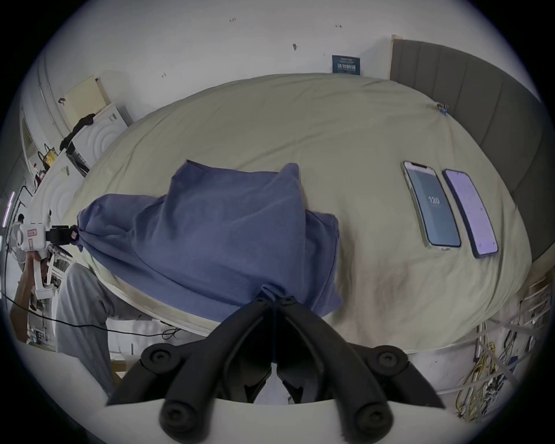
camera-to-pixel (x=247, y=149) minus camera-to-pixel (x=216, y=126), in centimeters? -7.9
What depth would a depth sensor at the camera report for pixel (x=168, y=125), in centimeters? 45.5
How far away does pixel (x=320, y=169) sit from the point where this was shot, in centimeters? 21.5
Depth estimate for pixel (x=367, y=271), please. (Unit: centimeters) 14.1
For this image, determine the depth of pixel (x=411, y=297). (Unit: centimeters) 11.6
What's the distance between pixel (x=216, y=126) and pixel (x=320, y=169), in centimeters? 29.3
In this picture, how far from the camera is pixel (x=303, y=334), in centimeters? 6.2
